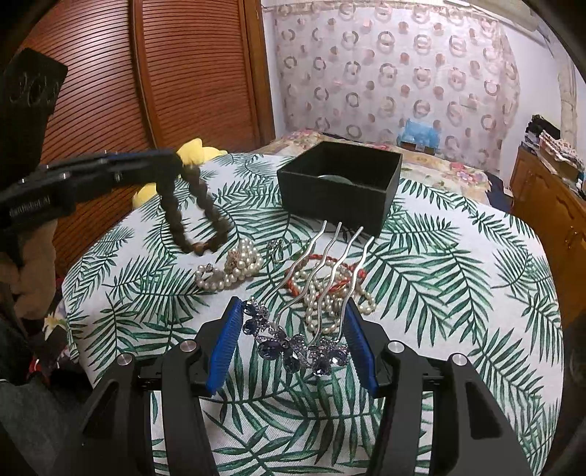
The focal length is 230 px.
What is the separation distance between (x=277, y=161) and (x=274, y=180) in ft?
0.28

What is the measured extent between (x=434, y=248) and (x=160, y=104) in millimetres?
1101

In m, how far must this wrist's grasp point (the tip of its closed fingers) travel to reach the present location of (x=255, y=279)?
0.09

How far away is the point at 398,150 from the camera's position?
1.19m

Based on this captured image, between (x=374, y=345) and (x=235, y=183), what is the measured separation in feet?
1.15

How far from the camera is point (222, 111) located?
1048mm

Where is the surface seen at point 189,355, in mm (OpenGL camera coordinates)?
(-37, -39, -69)

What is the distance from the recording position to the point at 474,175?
3.091 feet

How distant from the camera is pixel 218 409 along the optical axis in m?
0.12

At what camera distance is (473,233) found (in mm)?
222

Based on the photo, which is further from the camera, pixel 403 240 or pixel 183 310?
pixel 403 240

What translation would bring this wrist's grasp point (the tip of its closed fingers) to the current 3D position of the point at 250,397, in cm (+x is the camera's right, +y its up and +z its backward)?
(-3.0, -7.0, -0.2)

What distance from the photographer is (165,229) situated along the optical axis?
29.8cm

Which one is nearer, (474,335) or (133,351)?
(474,335)

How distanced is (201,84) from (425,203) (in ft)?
3.80

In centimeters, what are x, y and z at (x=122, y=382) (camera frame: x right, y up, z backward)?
(-5.6, -4.5, -4.9)

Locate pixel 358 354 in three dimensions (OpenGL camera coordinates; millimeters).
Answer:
(27, -44, -82)

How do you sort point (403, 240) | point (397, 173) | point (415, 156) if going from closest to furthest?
point (403, 240)
point (397, 173)
point (415, 156)

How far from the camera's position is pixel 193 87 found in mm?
828

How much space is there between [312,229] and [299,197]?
1.59 inches

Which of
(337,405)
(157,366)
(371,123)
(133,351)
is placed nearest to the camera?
(157,366)

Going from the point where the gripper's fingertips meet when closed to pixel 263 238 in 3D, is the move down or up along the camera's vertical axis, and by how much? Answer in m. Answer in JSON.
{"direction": "up", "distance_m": 0.046}

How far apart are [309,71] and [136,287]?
2295 mm

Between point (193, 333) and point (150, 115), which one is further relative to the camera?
point (150, 115)

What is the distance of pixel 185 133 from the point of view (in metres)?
0.91

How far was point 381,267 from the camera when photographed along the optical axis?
20.5 cm

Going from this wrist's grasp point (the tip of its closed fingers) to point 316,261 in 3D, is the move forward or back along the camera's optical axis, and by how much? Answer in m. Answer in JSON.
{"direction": "forward", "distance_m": 0.093}
